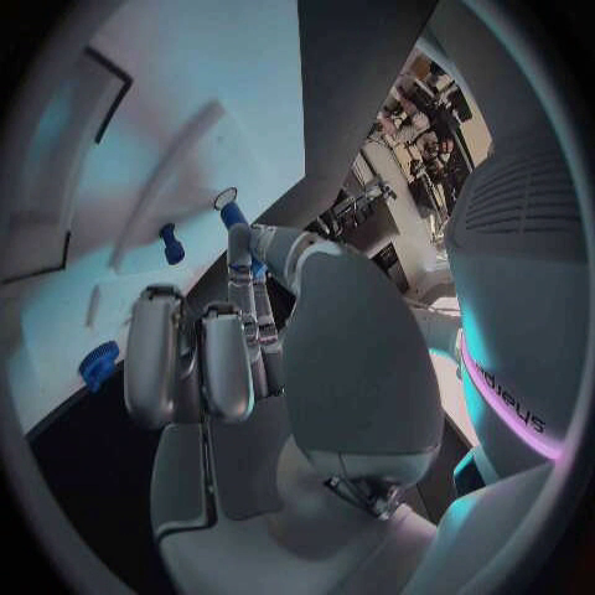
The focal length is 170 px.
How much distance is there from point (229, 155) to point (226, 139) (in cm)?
1.3

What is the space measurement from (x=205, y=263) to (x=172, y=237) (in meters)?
0.13

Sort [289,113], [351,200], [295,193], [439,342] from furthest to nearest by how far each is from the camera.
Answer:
[351,200], [439,342], [295,193], [289,113]

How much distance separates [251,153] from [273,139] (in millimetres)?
20

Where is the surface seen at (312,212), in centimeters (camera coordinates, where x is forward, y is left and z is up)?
(45.8, -5.6, 19.4)

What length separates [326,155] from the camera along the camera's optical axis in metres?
0.20

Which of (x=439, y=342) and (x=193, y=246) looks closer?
(x=193, y=246)

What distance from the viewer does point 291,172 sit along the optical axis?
0.17 meters

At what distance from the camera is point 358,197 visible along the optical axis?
1.23 meters

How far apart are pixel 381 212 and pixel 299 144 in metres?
1.43

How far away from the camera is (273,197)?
0.20m

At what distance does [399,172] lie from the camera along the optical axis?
2.01 metres

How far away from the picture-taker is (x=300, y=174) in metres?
0.19

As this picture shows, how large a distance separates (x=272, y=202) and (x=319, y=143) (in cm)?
8.6

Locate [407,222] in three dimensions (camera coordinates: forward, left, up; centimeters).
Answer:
(214.8, -176.2, 91.9)

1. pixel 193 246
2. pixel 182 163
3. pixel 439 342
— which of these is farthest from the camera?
pixel 439 342

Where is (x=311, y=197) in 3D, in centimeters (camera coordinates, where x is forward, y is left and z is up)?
(32.7, -3.8, 16.6)

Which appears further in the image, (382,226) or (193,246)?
(382,226)

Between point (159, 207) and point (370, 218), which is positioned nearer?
point (159, 207)

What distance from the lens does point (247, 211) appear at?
0.17m

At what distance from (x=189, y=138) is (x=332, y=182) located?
0.34m

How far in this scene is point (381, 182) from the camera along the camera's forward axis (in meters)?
1.16

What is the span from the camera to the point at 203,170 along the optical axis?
81 mm
